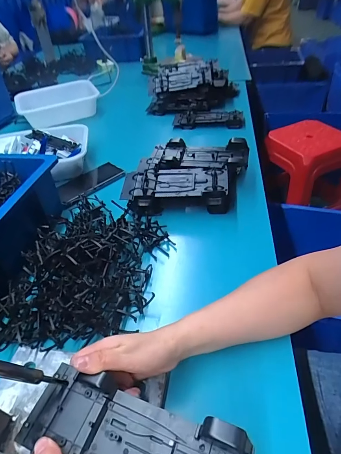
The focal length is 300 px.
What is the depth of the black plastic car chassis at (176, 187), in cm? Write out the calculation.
Edges: (121, 191), (231, 191)
Actual span ≈ 20.4 cm
Span in pixels = 231 − 121 = 110 px
Depth = focal length × actual span ÷ span in pixels = 300 × 20.4 ÷ 110 = 55.6 cm
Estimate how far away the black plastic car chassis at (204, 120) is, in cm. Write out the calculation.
Edges: (173, 119), (244, 119)
Actual span ≈ 19.9 cm
Span in pixels = 244 − 173 = 71 px
Depth = focal length × actual span ÷ span in pixels = 300 × 19.9 ÷ 71 = 84.1 cm
